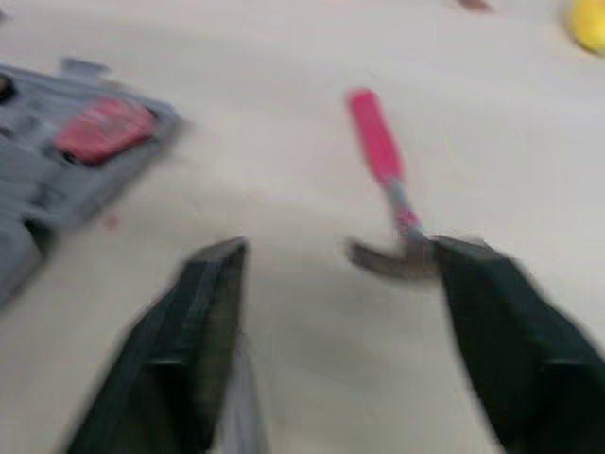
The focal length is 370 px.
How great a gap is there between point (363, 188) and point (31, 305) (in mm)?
187

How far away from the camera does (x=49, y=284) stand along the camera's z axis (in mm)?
184

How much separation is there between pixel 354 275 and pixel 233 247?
0.113 m

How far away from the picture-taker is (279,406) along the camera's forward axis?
0.493 ft

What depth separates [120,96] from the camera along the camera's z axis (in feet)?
0.907

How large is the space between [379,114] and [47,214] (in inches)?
8.59

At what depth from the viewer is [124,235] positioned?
0.206 m

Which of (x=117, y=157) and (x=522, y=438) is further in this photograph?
(x=117, y=157)

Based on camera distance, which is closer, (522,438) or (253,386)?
(522,438)

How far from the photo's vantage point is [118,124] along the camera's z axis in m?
0.248

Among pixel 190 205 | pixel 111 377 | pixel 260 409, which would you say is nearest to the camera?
pixel 111 377

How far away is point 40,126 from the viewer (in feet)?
0.848

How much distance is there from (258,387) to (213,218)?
100 millimetres

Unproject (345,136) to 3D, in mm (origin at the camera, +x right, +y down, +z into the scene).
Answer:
(30, -65, 269)

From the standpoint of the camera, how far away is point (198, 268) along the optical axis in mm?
74

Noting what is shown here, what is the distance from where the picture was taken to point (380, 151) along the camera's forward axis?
0.247 m

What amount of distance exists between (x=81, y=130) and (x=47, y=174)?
3.8 centimetres

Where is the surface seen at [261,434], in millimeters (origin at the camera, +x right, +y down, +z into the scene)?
(-17, 81, 144)

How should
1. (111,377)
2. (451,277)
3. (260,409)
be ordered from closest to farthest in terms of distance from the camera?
(111,377) → (451,277) → (260,409)

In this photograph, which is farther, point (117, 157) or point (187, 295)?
point (117, 157)

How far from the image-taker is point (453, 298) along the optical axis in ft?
0.285

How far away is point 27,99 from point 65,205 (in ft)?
0.470

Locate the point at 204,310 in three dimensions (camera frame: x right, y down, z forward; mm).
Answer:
(-17, 15, 66)
